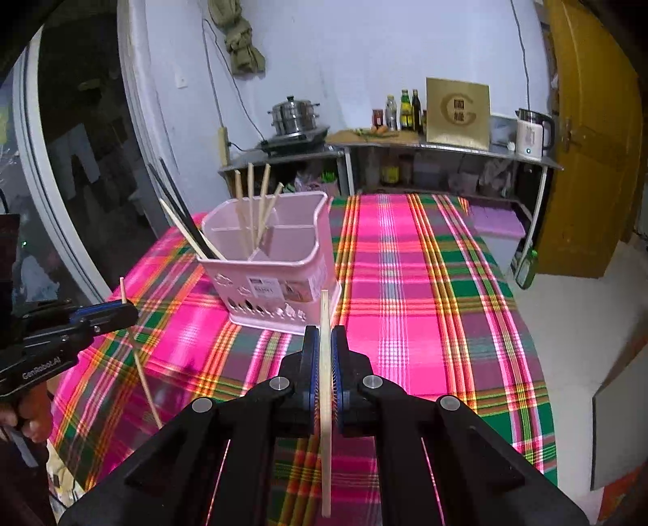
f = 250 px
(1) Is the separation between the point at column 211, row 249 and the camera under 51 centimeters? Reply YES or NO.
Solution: YES
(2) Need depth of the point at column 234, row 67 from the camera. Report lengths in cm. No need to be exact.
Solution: 112 centimeters
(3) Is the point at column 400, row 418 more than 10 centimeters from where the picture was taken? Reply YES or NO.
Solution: NO
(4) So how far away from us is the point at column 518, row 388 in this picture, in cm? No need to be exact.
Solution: 18 centimeters
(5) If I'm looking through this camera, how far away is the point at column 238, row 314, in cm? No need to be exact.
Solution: 32 centimeters
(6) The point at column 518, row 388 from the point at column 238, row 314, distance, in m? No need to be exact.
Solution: 0.35 meters
